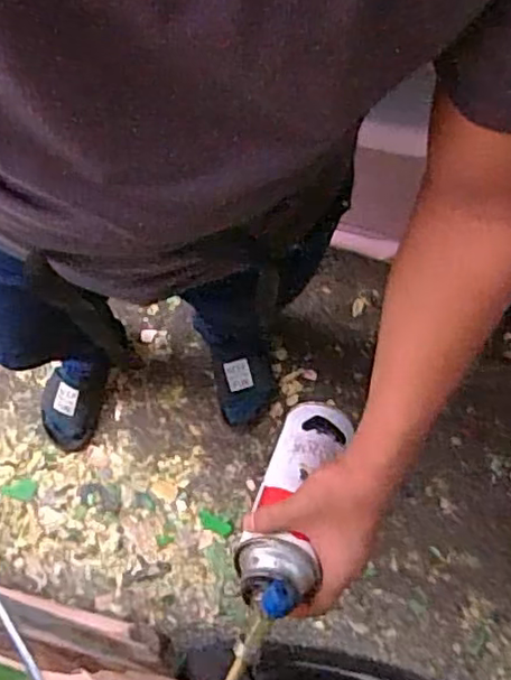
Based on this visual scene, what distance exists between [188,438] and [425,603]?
19.61 inches

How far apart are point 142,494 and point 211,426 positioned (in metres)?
0.171

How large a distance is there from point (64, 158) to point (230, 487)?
1.007 m

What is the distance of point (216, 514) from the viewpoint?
126.0 cm

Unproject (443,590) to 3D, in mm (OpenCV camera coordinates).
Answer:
(320, 426, 1208)

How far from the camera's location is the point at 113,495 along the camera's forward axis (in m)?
1.289

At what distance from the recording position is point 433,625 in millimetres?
1193

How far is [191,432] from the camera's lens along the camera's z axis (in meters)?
1.303

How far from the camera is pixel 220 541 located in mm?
1243

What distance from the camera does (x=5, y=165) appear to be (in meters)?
0.339

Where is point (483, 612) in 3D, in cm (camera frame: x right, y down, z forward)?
(38.3, 45.5, 118.8)

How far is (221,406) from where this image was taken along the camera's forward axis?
4.170ft

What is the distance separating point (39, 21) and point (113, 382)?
1.105 meters

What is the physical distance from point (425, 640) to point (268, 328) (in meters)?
0.591

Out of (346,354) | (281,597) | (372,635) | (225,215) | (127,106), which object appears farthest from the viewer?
(346,354)

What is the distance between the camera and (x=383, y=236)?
100.9 cm

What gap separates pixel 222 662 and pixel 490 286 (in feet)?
3.126

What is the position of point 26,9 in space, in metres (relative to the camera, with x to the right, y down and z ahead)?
(-0.082, -0.119, 0.249)

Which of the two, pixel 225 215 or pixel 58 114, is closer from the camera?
pixel 58 114

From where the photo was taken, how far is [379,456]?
19.68 inches

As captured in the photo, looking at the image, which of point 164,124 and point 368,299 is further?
point 368,299

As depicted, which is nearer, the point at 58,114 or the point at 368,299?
the point at 58,114

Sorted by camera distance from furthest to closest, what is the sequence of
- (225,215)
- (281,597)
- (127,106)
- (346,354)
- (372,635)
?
1. (346,354)
2. (372,635)
3. (281,597)
4. (225,215)
5. (127,106)
